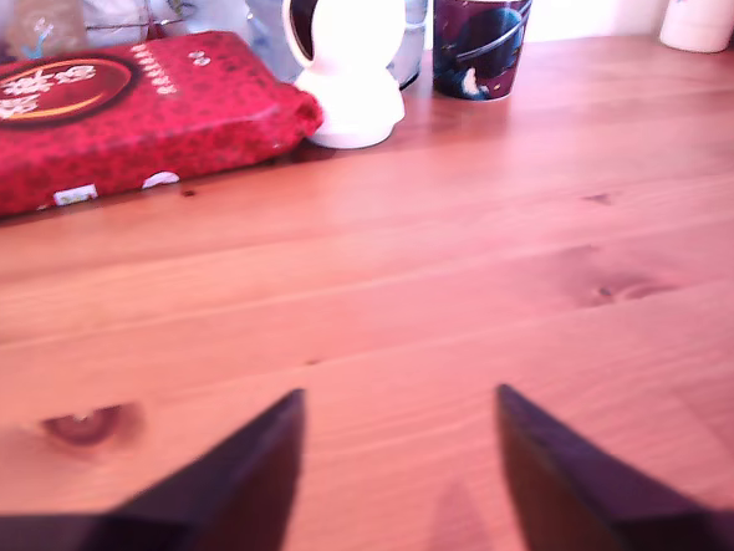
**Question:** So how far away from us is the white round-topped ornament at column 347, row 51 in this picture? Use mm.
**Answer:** Roughly 356 millimeters from the viewpoint.

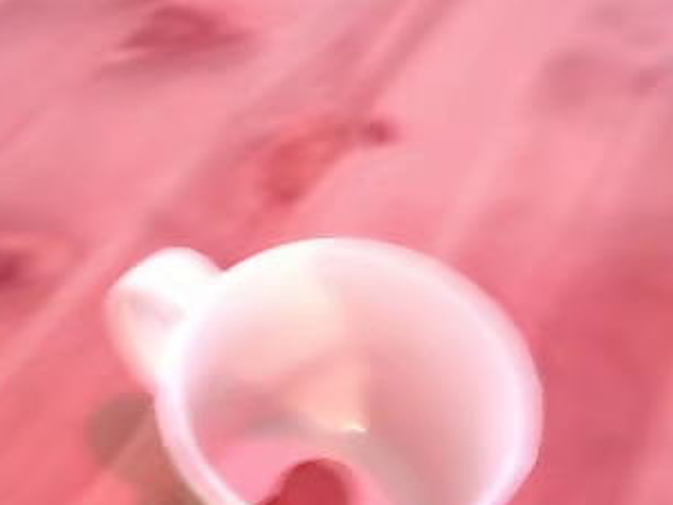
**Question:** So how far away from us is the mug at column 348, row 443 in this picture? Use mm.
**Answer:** Roughly 292 millimeters from the viewpoint.

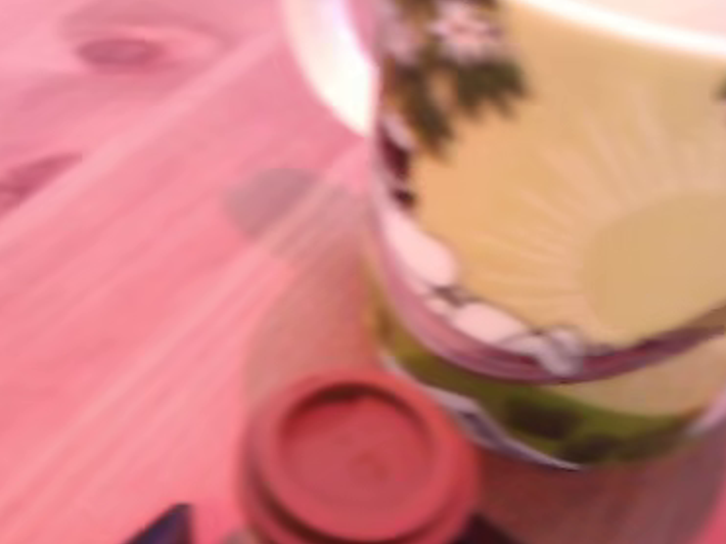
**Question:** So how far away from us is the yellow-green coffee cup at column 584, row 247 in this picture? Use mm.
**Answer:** Roughly 113 millimeters from the viewpoint.

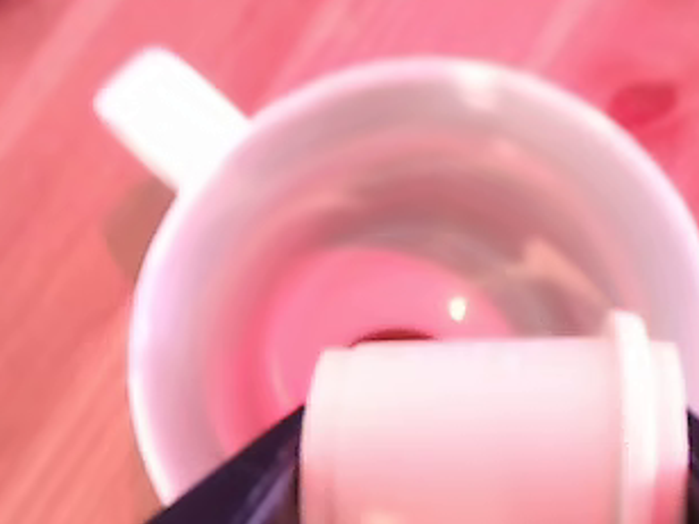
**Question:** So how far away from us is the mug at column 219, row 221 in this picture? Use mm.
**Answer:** Roughly 150 millimeters from the viewpoint.

